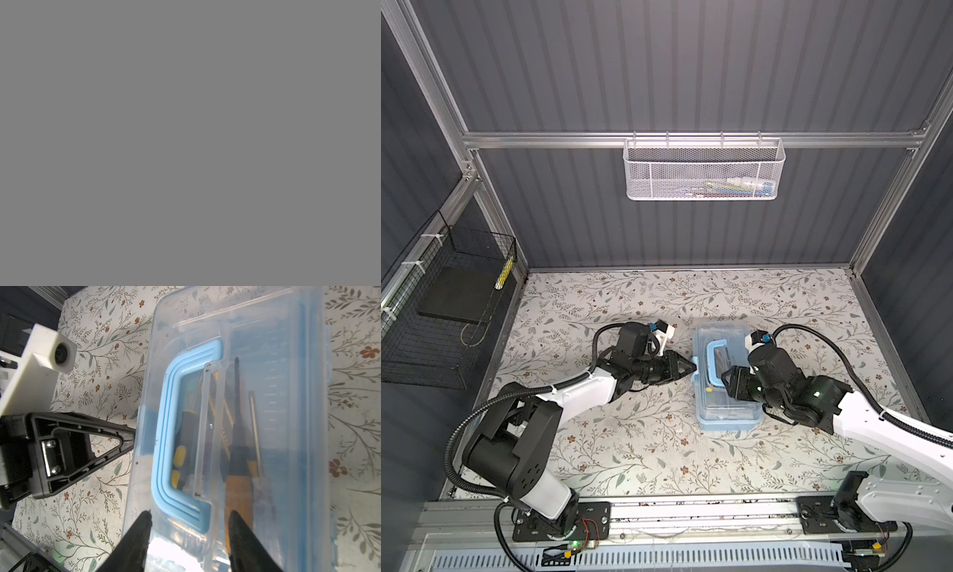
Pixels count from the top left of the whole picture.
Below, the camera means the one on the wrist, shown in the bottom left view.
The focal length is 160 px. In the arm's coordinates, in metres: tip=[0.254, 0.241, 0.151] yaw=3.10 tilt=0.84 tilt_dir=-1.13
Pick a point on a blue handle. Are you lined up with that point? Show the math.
Blue handle: at (161, 436)
Where the gripper would land if it went straight down: (237, 492)
Offset right in the picture ≈ -0.036 m
Offset up in the picture ≈ 0.054 m
Picture right, in the arm's axes = (cos(yaw), sin(yaw)) = (cos(3.10), sin(3.10)) = (-0.999, 0.042)
Picture up, in the arm's axes = (-sin(yaw), cos(yaw)) = (-0.042, -0.999)
Move = offset right · picture right + offset up · picture up = -0.036 · (-0.999, 0.042) + 0.054 · (-0.042, -0.999) = (0.034, -0.055) m
Goal = tip + move = (0.254, 0.241) + (0.034, -0.055) = (0.288, 0.186) m
Length of the move = √(0.034² + (-0.055)²) = 0.065 m
Lined up (within 0.02 m)? 0.065 ≥ 0.02, so no
